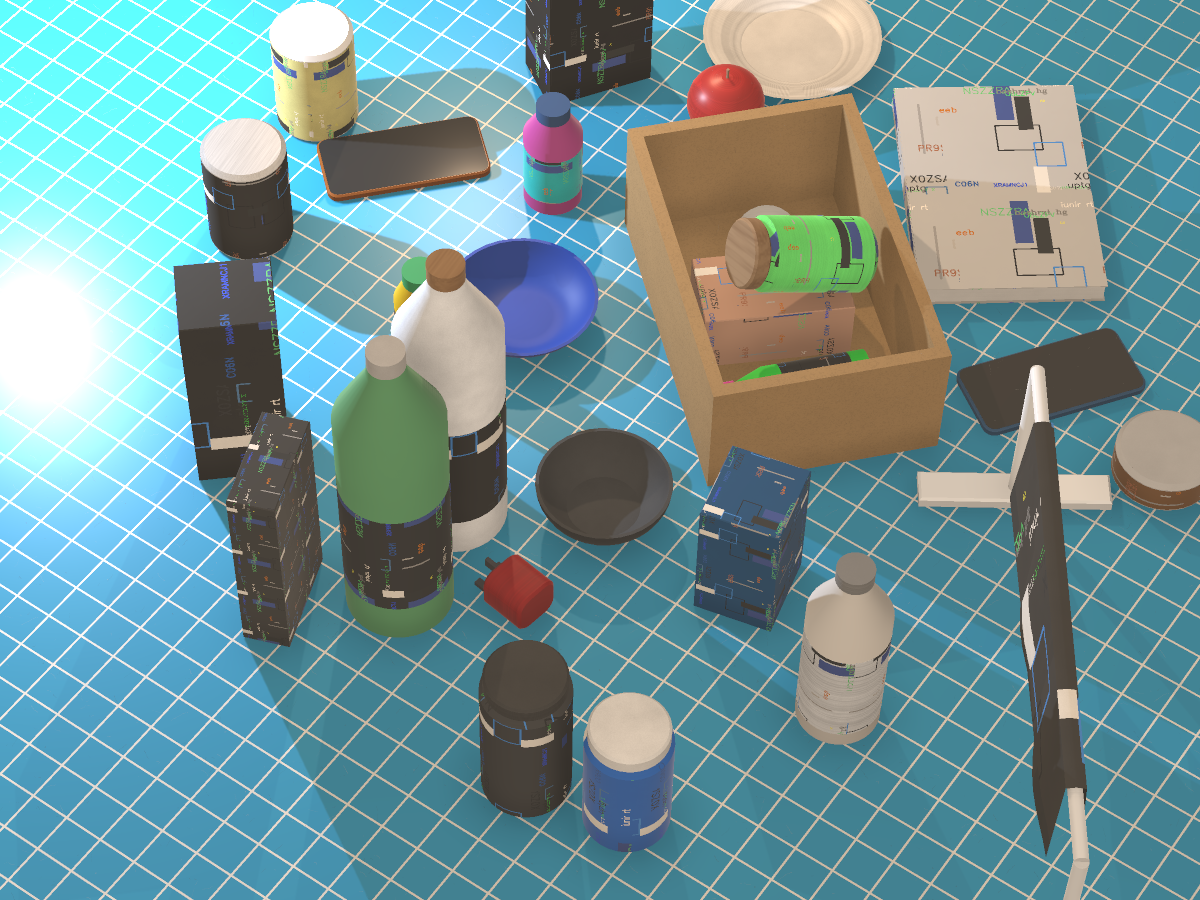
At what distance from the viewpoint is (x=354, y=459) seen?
2.410 meters

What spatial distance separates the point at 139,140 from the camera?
2.909 metres

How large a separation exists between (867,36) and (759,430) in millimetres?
517

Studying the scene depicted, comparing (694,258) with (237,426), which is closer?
(237,426)

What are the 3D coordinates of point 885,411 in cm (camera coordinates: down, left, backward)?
(-3.2, -23.6, -265.6)

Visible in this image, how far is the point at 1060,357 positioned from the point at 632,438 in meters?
0.386

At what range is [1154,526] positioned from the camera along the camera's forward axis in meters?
2.663

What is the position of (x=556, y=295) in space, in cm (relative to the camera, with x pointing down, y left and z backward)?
(-13.4, 3.8, -279.9)

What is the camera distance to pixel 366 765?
8.242 feet

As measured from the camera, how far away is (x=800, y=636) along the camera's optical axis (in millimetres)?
2592

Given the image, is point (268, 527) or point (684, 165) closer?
point (268, 527)

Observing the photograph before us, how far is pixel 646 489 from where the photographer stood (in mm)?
2668

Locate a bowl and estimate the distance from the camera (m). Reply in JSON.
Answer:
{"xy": [604, 486], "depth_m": 2.675}

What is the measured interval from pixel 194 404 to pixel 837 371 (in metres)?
0.520

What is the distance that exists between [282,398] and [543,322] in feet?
0.921

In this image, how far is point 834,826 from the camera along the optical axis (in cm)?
248.5

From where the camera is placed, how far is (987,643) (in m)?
2.590

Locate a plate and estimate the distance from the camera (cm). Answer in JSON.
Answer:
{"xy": [795, 43], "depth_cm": 299.0}

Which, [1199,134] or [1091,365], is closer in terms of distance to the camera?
[1091,365]
